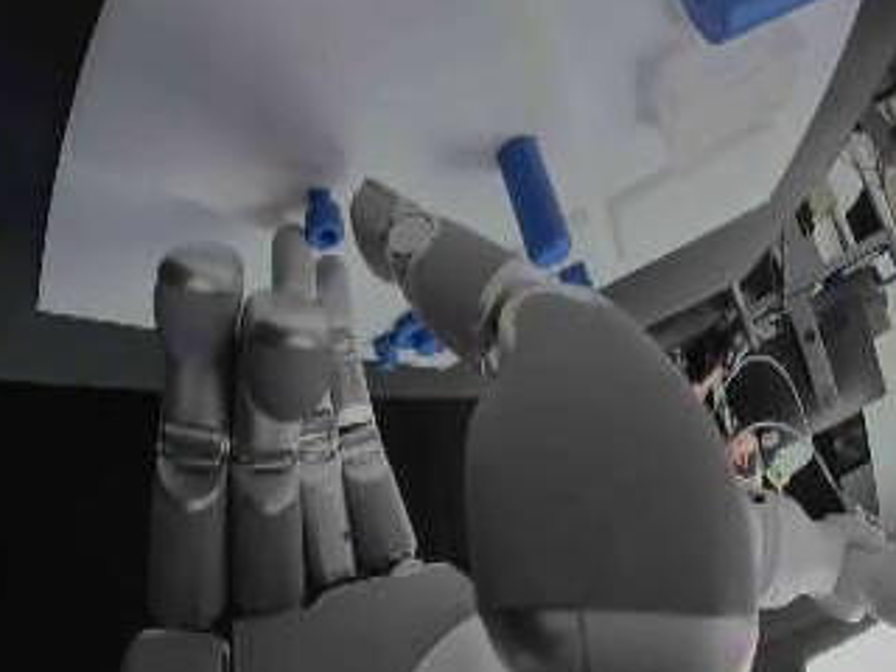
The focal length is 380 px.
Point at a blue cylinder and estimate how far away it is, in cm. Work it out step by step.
Pixel: (533, 200)
Endpoints: (515, 138), (554, 264)
Span in the image = sqrt((554 - 515)**2 + (264 - 138)**2) = 132 px
Physical span ~ 4.1 cm
Distance = focal length * physical span / span in the image = 380 * 4.1 / 132 = 11.8 cm
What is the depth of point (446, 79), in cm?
11.0
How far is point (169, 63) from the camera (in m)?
0.074
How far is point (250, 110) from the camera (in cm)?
9.7
